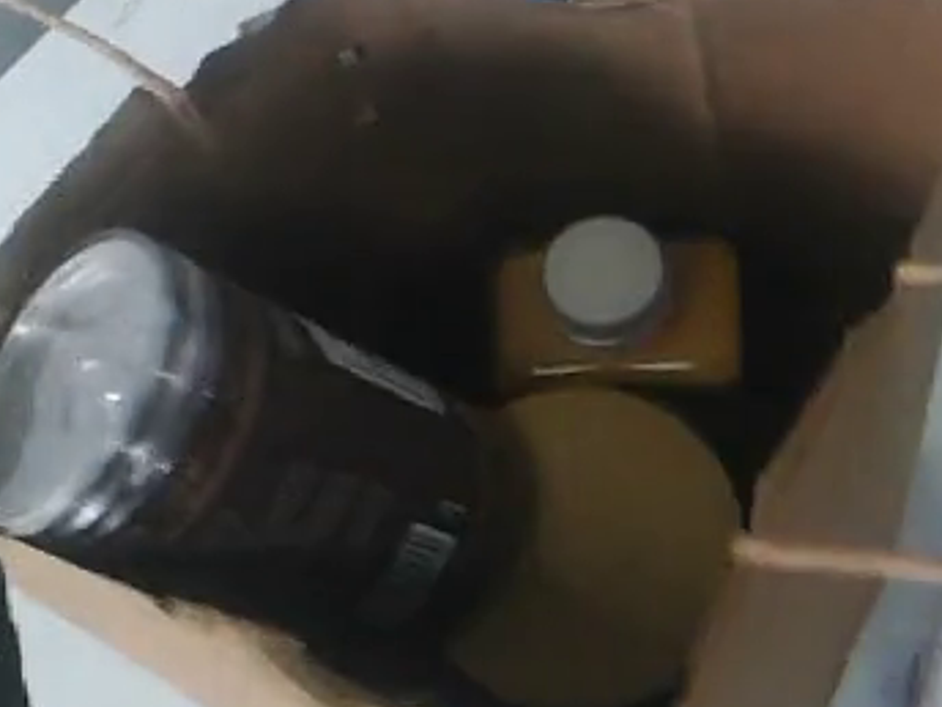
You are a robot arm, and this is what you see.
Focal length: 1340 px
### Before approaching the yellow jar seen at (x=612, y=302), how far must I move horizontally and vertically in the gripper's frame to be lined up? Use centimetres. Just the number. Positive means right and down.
[4, 7]

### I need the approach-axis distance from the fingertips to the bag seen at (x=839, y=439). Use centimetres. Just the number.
15

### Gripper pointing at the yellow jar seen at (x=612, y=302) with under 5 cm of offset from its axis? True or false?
False.

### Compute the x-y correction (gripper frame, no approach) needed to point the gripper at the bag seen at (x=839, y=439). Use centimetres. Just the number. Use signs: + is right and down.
[7, 6]

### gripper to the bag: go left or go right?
right

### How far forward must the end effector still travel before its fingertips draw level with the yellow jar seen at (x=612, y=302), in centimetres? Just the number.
28

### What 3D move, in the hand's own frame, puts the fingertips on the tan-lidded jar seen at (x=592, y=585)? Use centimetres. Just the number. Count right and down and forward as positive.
[3, 13, 21]

